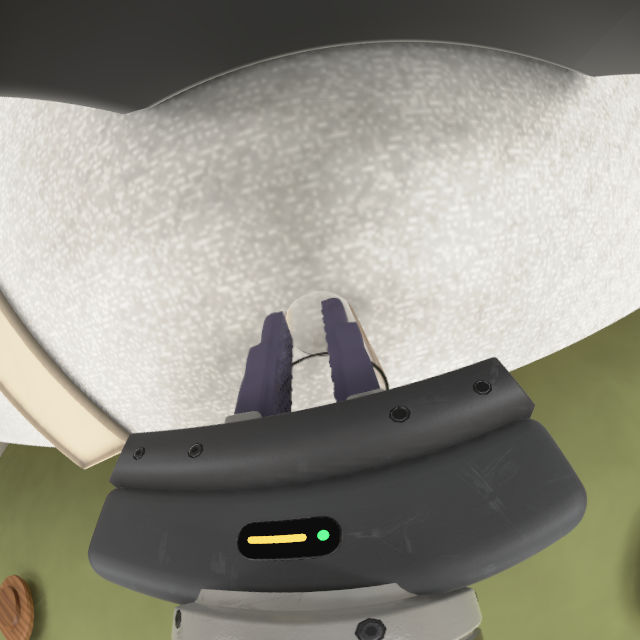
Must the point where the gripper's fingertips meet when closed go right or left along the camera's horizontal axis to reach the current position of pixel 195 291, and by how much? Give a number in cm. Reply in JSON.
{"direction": "left", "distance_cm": 9.5}

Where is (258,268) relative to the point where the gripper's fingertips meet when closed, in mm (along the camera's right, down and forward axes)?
(-40, -40, 56)

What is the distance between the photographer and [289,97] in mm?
148

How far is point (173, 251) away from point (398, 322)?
0.648 feet

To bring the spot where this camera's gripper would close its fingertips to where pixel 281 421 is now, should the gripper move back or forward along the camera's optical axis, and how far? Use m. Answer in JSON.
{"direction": "back", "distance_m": 0.089}

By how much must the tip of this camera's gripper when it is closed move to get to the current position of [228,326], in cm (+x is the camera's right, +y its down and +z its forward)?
(-7.1, 0.5, 7.8)

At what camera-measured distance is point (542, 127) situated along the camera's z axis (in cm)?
15.2

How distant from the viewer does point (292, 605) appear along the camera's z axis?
2.4cm

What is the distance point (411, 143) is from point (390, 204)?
50 millimetres

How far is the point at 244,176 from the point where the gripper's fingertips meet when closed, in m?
0.11

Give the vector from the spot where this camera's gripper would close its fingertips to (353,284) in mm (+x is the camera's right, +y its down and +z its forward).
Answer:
(34, -29, 67)

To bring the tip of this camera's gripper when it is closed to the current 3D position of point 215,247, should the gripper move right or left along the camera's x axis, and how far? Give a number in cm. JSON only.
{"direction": "left", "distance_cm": 7.2}

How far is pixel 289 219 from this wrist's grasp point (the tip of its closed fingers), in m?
0.08

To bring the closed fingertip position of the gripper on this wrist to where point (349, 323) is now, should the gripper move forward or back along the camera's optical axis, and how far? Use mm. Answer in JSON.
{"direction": "back", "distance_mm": 33}

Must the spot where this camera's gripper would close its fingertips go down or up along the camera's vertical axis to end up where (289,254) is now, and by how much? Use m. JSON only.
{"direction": "up", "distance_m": 0.050}

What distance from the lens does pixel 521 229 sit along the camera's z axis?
7.90 inches

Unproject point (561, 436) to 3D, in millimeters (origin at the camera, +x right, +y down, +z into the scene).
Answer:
(1029, 496, 803)

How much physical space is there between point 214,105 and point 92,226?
14.3 centimetres

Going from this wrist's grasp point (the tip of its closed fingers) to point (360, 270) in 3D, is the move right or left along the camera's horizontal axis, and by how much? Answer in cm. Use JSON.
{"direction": "right", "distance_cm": 3.9}

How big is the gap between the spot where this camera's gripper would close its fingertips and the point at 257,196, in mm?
100
